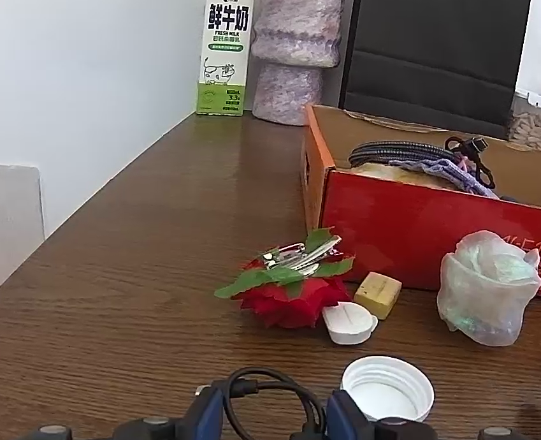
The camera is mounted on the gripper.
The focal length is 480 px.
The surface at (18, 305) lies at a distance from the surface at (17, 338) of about 3.2 cm.
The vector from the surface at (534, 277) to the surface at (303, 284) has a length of 12.6 cm.
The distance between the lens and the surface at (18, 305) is 24.1 cm.
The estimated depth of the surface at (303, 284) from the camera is 23.6 cm.
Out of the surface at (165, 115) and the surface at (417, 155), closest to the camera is the surface at (417, 155).
